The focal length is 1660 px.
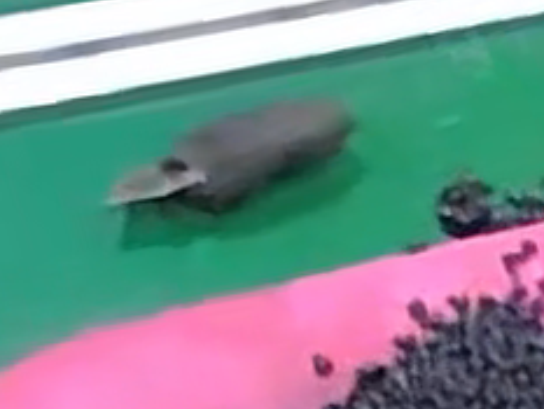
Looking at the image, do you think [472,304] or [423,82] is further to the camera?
[423,82]

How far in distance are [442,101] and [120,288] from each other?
116 millimetres

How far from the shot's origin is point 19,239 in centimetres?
49.0

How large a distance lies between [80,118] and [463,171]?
118 millimetres

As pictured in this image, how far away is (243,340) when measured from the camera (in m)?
0.457

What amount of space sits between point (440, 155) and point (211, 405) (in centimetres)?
11.4

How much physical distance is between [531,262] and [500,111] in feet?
0.202

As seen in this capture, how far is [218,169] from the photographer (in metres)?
0.487

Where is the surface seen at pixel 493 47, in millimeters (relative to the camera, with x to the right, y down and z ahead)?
(72, -51, 534)

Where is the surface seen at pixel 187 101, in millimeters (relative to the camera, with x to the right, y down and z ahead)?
(-26, -32, 518)

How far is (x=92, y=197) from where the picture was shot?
48.8 centimetres

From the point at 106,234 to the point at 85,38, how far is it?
0.088 meters

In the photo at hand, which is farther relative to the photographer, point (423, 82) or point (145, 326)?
point (423, 82)

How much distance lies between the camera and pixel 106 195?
1.600ft

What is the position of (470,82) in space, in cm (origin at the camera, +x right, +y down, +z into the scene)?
(6.2, -3.8, 51.9)

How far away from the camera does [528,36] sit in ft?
1.748

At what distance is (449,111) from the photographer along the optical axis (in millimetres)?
514

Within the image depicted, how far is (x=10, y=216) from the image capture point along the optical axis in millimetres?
492

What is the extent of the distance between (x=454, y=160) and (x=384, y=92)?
0.113ft

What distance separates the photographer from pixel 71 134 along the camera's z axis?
509 millimetres
